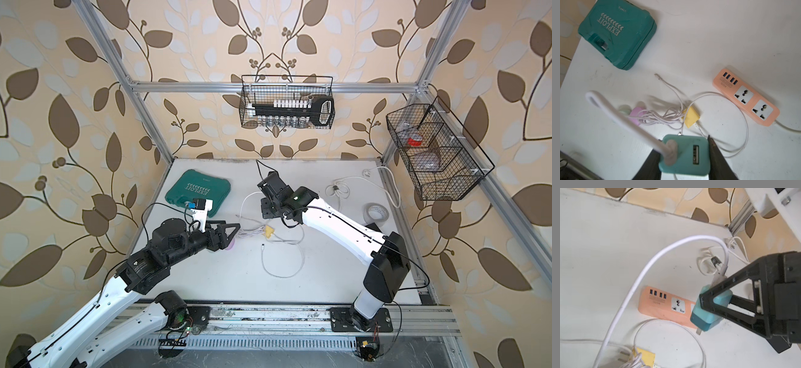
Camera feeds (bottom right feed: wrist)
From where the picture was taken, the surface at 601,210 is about 55.6cm away.
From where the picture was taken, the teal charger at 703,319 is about 22.6cm away.
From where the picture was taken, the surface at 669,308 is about 41.6cm away.
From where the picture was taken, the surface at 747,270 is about 18.0cm away.
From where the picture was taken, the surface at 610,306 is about 39.2cm away.
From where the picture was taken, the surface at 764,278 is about 16.3cm away.
